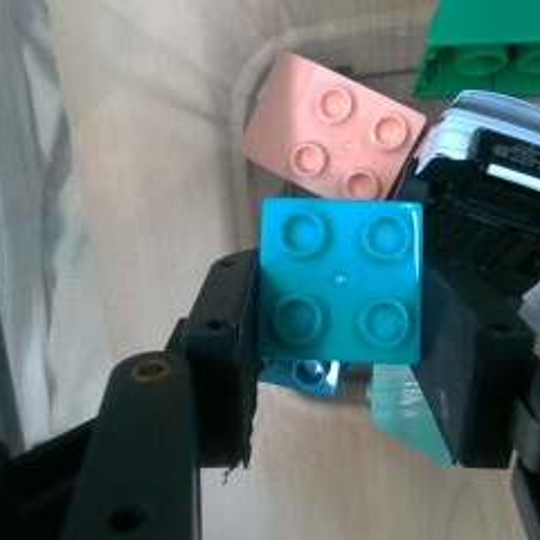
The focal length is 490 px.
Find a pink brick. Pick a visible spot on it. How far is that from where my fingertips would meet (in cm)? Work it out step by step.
Where the fingertips would meet: pixel (325, 297), depth ≈ 11.2 cm
Pink brick: pixel (329, 133), depth ≈ 13.3 cm
Ahead = object depth - fingertip depth = 13.3 - 11.2 = 2.1 cm
Right of the fingertips ≈ 0.3 cm
Down from the fingertips ≈ -4.3 cm
Straight-line distance = √(ahead² + right² + down²) = √(2.1² + 0.3² + (-4.3)²) = 4.8 cm
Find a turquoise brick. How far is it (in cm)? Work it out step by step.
Pixel: (338, 302)
Opposite edges: (337, 362), (342, 202)
Apparent size = √((342 - 337)² + (362 - 202)²) = 160 px
Real size ≈ 3.1 cm
Depth = focal length × real size / apparent size = 490 × 3.1 / 160 = 9.5 cm
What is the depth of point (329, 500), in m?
0.182
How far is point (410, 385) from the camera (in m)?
0.134
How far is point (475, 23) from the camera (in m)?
0.115
